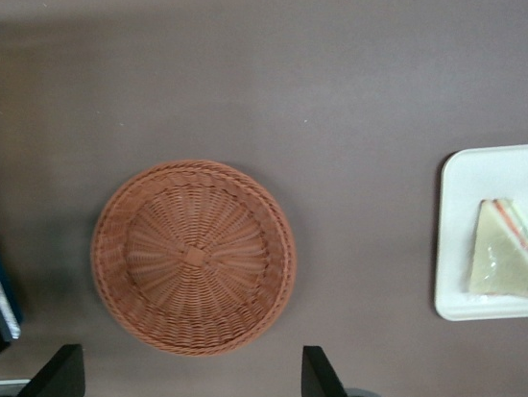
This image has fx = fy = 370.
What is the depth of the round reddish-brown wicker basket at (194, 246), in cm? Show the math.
Real size ≈ 28.8 cm
Edge pixels: (92, 258), (295, 258)
Apparent size = 295 − 92 = 203 px
Distance from the camera = focal length × real size / apparent size = 370 × 28.8 / 203 = 52.5 cm
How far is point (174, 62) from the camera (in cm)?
52.2
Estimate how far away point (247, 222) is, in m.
0.55
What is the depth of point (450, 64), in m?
0.51
